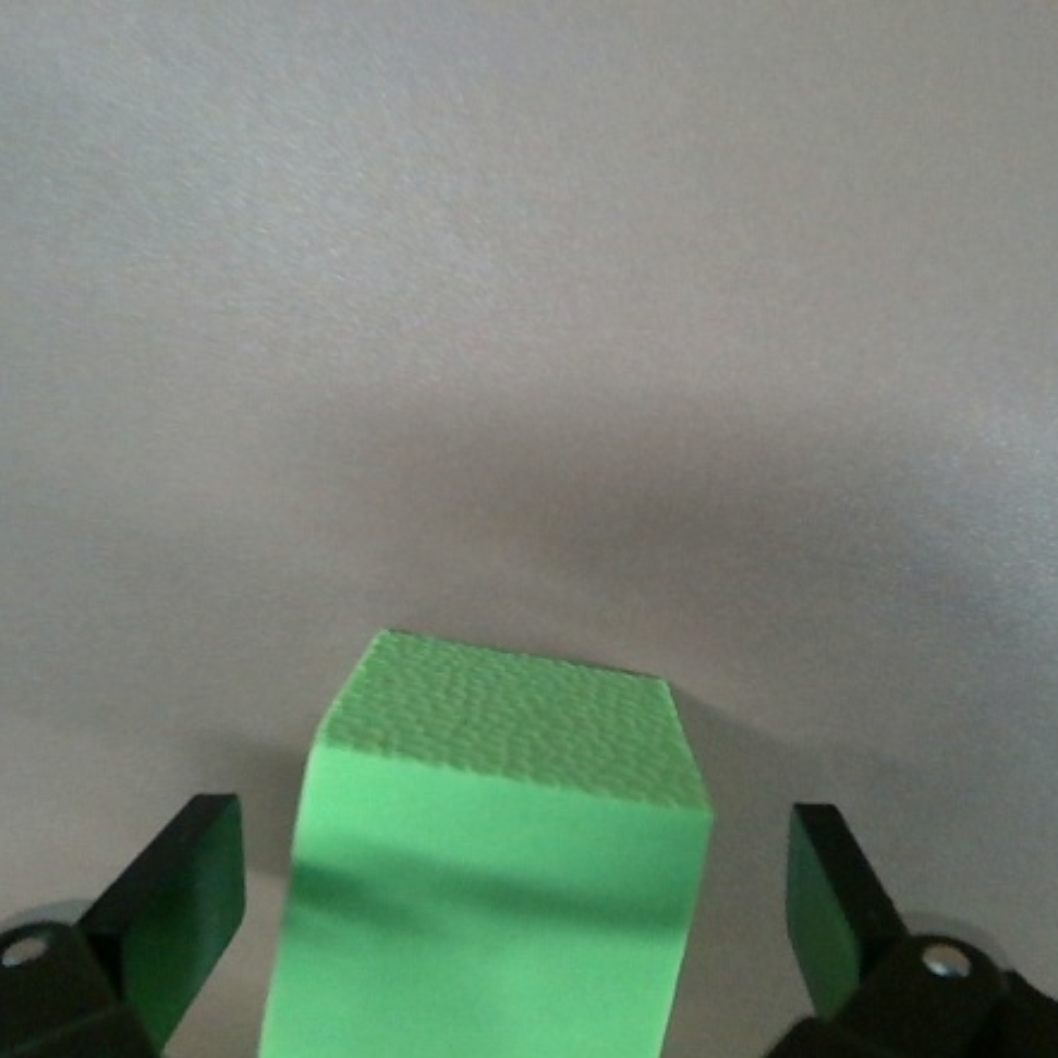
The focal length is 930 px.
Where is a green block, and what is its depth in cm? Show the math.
Location: (506, 817)
Edges: (294, 841), (693, 907)
Size in pixels = √((693 - 294)² + (907 - 841)²) = 404 px
Real size ≈ 6.0 cm
Distance from the camera = focal length × real size / size in pixels = 930 × 6.0 / 404 = 13.8 cm
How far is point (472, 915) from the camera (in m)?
0.137
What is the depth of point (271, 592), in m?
0.190
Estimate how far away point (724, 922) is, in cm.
20.3
